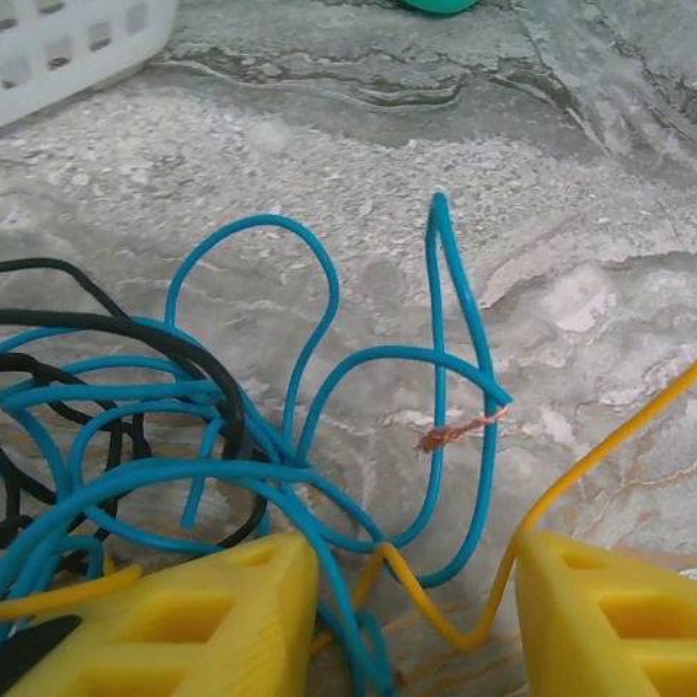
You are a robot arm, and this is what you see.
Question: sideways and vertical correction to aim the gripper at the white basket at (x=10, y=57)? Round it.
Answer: You'd go 8 centimeters to the left and 8 centimeters up.

